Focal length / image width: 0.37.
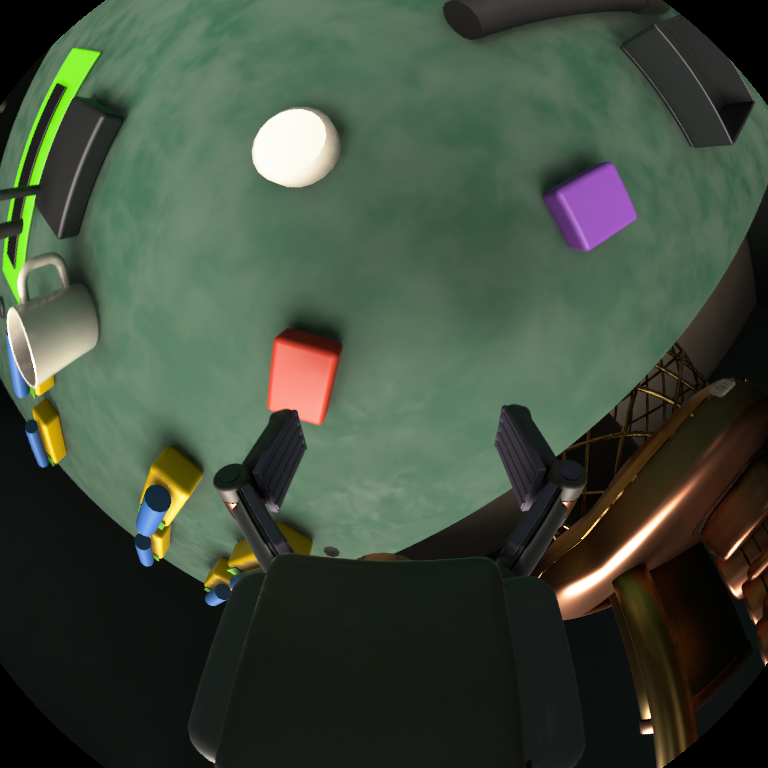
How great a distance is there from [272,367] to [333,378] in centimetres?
3.8

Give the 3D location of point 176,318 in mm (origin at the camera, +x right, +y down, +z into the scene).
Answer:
(-156, -49, 171)

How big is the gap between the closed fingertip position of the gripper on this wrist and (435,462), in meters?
0.101

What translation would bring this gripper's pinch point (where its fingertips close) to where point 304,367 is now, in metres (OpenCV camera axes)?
(-0.053, -0.031, 0.027)

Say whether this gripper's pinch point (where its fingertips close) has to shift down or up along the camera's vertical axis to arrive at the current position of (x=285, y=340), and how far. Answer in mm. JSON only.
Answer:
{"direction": "up", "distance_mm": 46}

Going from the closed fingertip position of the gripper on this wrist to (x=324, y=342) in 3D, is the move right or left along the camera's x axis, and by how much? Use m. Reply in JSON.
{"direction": "left", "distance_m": 0.043}

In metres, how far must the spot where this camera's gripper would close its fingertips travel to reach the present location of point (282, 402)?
0.082

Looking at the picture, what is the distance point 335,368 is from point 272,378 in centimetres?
4.1

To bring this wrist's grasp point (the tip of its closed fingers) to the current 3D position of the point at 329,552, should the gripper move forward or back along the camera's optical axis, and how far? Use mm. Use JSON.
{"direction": "back", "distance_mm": 99}

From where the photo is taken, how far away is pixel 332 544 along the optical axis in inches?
11.42

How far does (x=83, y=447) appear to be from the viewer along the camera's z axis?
0.887 ft

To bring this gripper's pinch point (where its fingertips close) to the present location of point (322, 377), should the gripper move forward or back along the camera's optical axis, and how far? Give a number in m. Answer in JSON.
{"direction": "forward", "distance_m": 0.029}

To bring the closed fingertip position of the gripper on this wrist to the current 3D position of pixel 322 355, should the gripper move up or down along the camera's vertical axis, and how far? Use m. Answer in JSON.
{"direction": "up", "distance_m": 0.037}

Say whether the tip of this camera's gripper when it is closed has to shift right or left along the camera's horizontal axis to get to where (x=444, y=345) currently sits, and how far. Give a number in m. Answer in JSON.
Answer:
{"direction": "right", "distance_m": 0.030}

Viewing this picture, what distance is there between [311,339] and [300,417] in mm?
51

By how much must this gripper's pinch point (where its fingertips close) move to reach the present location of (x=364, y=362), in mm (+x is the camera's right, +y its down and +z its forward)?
(-20, -35, 48)

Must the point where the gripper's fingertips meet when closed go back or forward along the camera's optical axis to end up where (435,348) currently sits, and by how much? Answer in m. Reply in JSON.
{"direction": "forward", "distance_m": 0.041}

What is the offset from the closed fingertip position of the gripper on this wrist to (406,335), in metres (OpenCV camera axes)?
(0.006, -0.051, 0.038)

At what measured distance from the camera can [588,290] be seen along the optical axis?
0.149 metres

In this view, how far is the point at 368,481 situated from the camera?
234 millimetres
